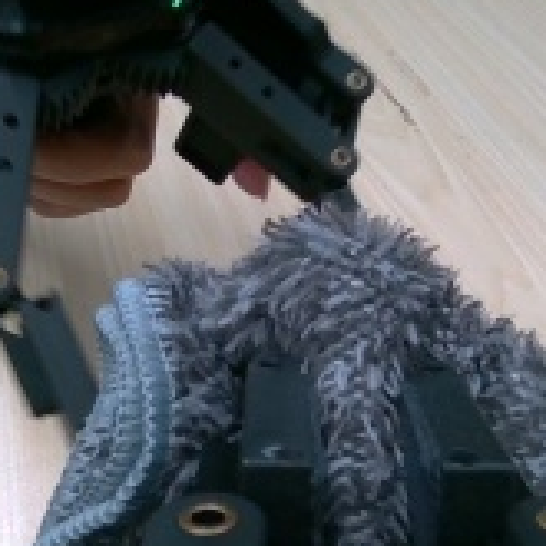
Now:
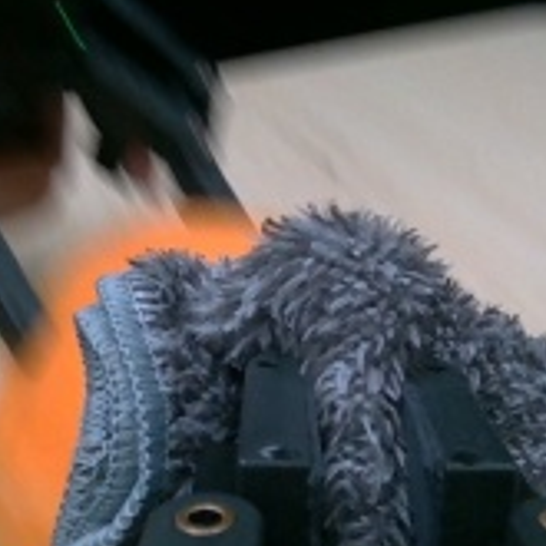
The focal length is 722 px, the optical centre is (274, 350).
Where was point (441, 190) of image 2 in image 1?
[520, 163]
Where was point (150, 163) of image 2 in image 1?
moved
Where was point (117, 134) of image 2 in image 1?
moved
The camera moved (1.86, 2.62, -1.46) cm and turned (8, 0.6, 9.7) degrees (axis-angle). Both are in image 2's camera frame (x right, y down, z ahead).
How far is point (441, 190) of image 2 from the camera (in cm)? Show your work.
In image 1: (520, 163)
Lens distortion: small
Corrected for the turn = (520, 163) rotated by (-8, -0.6, -9.7) degrees = (479, 231)
Parallax in y = 231 − 190 = 41 px
Pixels from centre = 231 − 350 = -119 px
Depth = (focal length × move down − pixels from centre × move ahead) / parallax = (722 × 2.62 − (-119) × (-1.46)) / 41 = (1891.64 − 173.74) / 41 = 1717.9 / 41 = 41.9 cm
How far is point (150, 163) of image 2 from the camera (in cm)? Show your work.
In image 1: it moved, so can't triangulate
Depth by eye ≈ 23.9 cm
